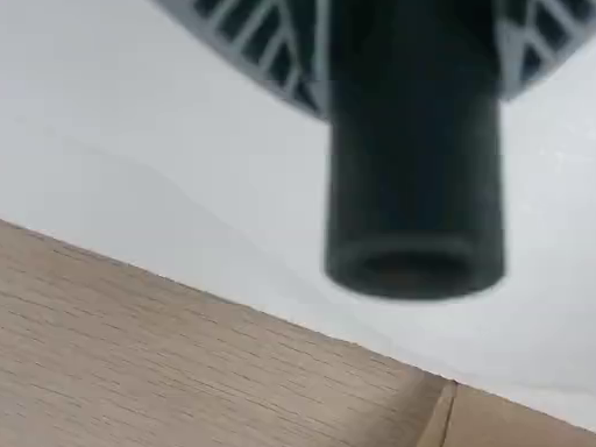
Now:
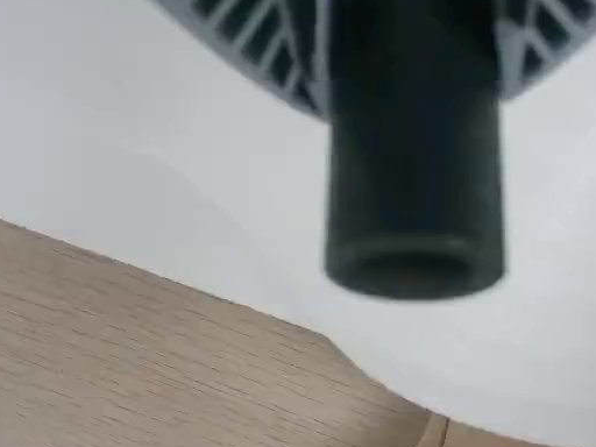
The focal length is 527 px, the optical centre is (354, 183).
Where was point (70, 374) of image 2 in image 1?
[70, 374]
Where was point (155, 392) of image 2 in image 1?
[155, 392]
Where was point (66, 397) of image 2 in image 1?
[67, 397]
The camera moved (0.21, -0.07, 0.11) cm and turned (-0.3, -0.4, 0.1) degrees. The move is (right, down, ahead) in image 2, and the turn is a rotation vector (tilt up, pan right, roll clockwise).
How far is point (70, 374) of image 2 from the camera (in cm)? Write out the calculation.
Same point in image 1: (70, 374)
Lens distortion: small
Corrected for the turn = (70, 374) rotated by (0.3, 0.4, -0.1) degrees = (76, 371)
Parallax in x = 76 - 70 = 6 px, too small to triangulate
Depth by eye ~ 22.1 cm
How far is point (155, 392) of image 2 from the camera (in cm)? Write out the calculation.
Same point in image 1: (155, 392)
Lens distortion: small
Corrected for the turn = (155, 392) rotated by (0.3, 0.4, -0.1) degrees = (160, 389)
Parallax in x = 160 - 155 = 5 px, too small to triangulate
Depth by eye ~ 21.6 cm
